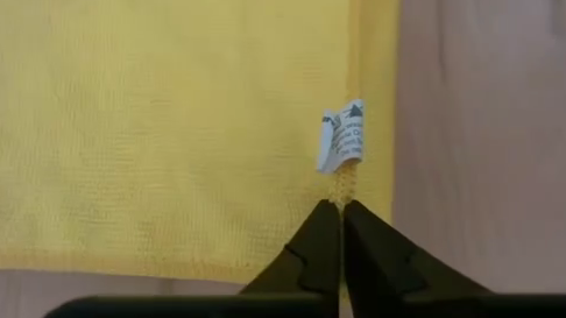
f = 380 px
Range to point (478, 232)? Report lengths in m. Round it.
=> 0.16 m.
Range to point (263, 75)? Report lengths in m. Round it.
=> 0.14 m.
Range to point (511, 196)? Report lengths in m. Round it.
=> 0.16 m.
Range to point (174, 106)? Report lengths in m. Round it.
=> 0.14 m.
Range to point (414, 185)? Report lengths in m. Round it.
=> 0.16 m.
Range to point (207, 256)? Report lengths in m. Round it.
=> 0.13 m.
